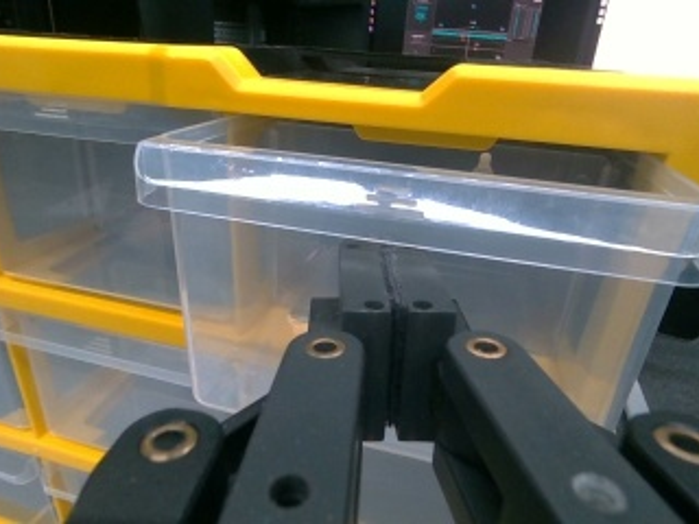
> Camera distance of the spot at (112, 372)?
About 8.5 in from the camera.
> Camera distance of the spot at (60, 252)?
About 7.8 in from the camera.
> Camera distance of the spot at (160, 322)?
About 7.5 in from the camera.
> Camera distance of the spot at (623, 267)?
About 3.3 in from the camera.
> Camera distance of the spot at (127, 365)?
About 7.9 in from the camera.
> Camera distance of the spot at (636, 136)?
About 4.5 in from the camera.
